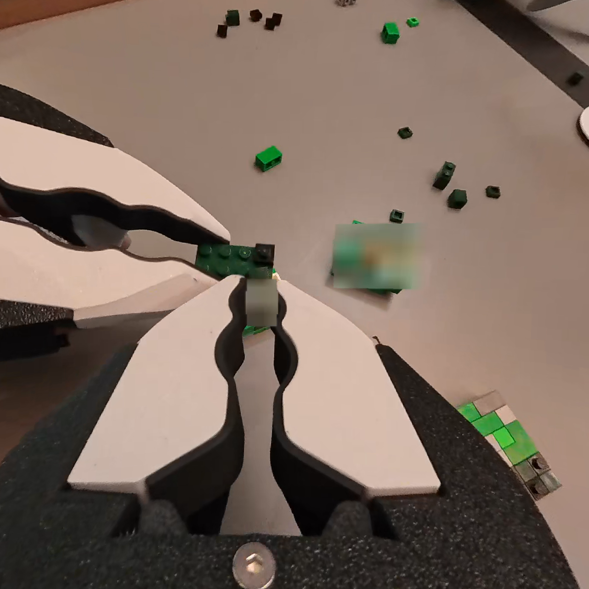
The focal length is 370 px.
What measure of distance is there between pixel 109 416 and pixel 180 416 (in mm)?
14

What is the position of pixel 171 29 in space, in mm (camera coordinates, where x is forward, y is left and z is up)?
(314, 106, 220)

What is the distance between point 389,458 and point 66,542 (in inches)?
2.14

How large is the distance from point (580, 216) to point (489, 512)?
28.9 centimetres

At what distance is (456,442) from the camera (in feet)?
0.239

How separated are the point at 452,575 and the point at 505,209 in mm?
274

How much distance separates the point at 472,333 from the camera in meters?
0.228

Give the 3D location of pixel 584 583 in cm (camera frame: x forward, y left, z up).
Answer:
(17.8, -13.1, -13.4)

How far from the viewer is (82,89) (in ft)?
0.886

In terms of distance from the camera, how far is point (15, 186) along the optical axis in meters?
0.116

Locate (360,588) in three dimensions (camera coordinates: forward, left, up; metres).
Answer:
(0.047, -0.008, -0.038)

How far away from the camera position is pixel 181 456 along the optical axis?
0.210ft

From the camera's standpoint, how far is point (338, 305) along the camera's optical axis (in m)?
0.223

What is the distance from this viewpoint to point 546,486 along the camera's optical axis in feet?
0.585

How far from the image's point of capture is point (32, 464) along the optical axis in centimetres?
6.0

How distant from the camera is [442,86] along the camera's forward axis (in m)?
0.327

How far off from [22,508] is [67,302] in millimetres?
71

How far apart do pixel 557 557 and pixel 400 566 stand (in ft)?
0.084
